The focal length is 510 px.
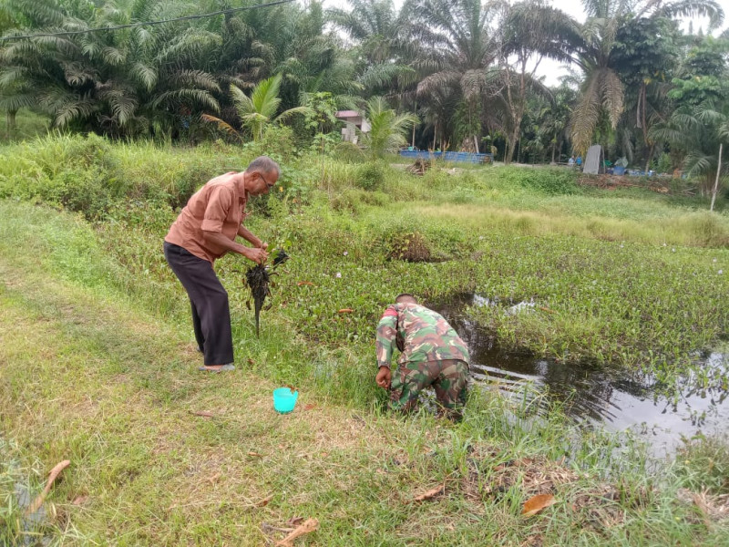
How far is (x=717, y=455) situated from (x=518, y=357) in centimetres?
228

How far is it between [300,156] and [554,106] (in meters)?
23.0

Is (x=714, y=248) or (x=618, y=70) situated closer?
(x=714, y=248)

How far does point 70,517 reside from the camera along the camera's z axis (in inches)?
92.4

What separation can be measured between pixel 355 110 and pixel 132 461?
19.5m

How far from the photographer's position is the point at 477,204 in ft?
49.4

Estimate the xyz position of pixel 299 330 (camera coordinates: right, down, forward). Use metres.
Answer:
(-0.69, 0.60, 5.38)

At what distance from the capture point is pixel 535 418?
3.76 meters

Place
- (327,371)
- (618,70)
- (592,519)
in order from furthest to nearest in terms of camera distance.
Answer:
(618,70) > (327,371) > (592,519)

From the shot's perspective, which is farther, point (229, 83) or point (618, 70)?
point (618, 70)

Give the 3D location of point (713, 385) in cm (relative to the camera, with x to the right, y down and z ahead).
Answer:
(322, 103, 467)

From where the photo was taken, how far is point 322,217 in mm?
9383

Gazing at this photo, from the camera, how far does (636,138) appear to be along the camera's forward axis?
31312 millimetres

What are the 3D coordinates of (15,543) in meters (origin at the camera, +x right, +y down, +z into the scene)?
(-1.52, 1.18, 2.21)

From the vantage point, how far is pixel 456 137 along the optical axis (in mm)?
27062

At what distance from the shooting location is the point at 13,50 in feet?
48.2

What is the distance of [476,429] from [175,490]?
1723 mm

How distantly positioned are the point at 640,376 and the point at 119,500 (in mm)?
4536

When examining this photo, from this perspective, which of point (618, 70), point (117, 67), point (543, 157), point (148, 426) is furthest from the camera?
point (543, 157)

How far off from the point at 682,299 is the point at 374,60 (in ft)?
73.5

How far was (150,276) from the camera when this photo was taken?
21.3 ft

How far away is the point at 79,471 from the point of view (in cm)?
263

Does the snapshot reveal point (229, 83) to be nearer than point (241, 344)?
No
